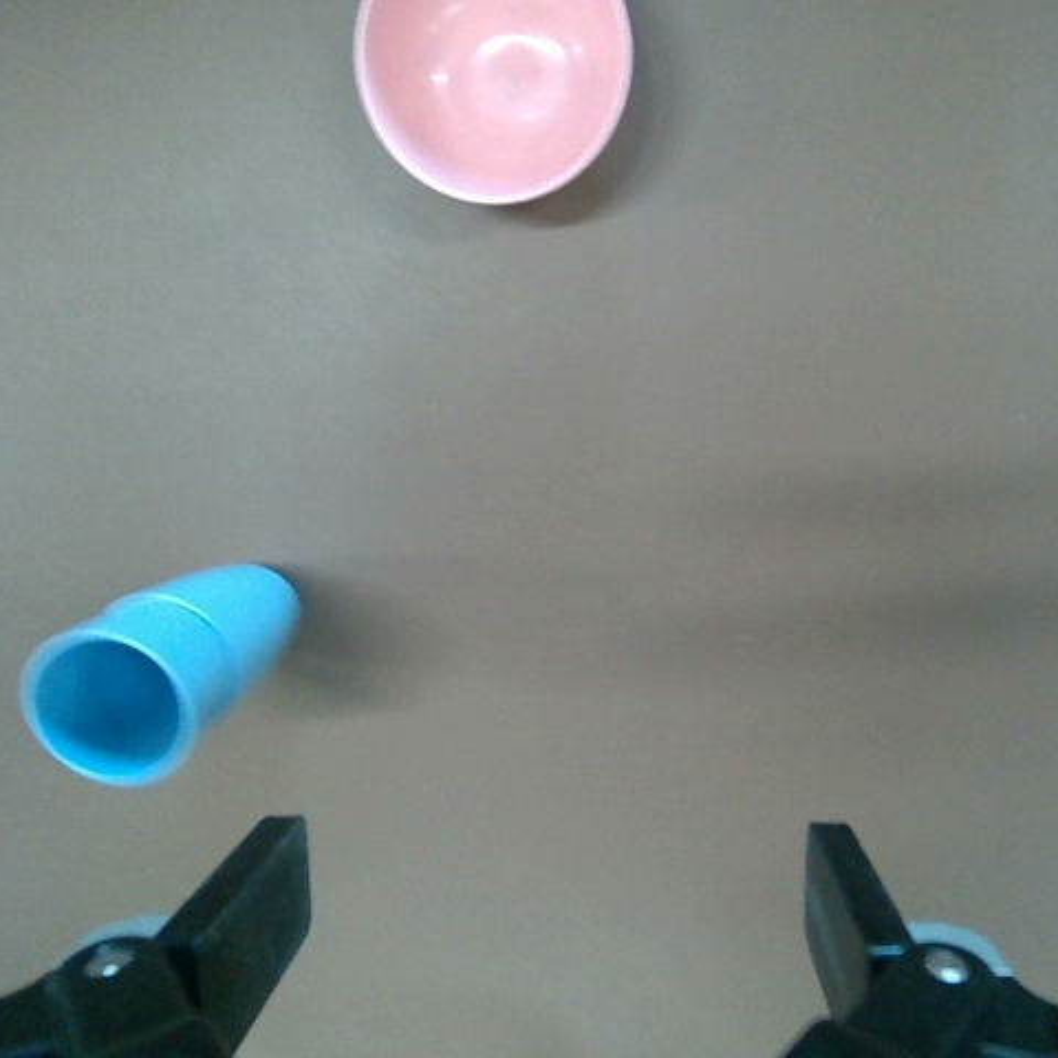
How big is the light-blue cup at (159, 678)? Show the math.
True span ≈ 15.6 cm
Edges: (44, 744), (299, 599)
Span in the image = √((299 - 44)² + (744 - 599)²) = 293 px
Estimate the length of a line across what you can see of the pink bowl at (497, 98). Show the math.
True span ≈ 13.1 cm
Edges: (362, 102), (624, 102)
Span in the image = 624 - 362 = 262 px
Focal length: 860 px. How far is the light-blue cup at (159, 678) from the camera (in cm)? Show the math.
Depth = focal length × true span / span in the image = 860 × 15.6 / 293 = 45.8 cm
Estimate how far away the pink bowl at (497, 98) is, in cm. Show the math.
Depth = focal length × true span / span in the image = 860 × 13.1 / 262 = 43.0 cm
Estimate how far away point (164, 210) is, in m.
0.496
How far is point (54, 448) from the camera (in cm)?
53.4
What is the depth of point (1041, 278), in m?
0.469
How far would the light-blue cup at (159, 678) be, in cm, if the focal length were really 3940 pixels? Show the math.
Depth = focal length × true span / span in the image = 3940 × 15.6 / 293 = 209.8 cm
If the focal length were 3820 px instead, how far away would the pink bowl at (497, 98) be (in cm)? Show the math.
Depth = focal length × true span / span in the image = 3820 × 13.1 / 262 = 191.0 cm
